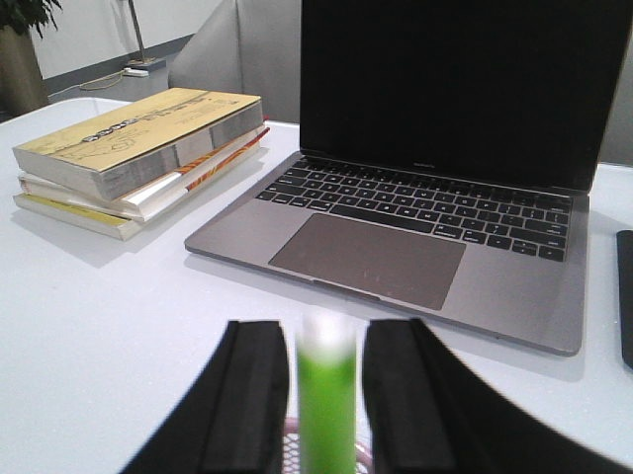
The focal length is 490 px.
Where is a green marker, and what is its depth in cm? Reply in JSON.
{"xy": [326, 343], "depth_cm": 11.0}
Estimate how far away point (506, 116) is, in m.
0.453
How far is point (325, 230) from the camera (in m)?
0.418
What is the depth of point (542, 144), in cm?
44.9
